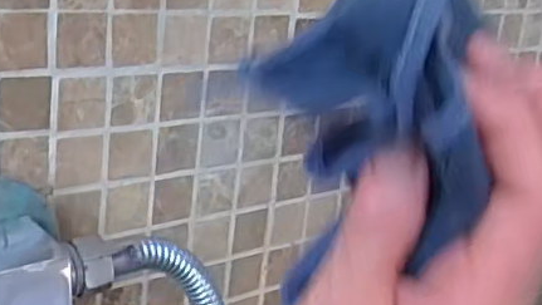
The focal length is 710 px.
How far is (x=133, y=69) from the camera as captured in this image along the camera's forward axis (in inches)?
12.83

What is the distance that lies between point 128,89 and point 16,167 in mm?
64

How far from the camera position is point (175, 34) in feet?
1.099

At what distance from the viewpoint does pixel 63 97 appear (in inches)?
12.03

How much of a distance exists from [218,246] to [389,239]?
0.182 m

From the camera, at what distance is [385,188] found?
0.760 feet

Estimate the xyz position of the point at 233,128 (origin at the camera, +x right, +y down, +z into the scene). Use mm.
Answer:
(-21, -13, 377)

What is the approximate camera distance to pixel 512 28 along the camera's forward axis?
1.693 feet

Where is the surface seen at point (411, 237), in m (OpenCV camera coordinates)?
(0.043, 0.027, 0.234)

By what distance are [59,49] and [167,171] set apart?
91mm

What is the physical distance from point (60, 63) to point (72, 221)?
0.078 m

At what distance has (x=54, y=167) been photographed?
0.313 m

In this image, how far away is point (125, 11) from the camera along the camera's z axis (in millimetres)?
312

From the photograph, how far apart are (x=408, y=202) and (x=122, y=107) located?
153 millimetres

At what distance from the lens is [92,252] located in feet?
0.891

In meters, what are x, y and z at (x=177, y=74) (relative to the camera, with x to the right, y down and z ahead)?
(-0.046, -0.038, 0.343)

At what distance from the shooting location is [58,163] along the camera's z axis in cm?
31.4
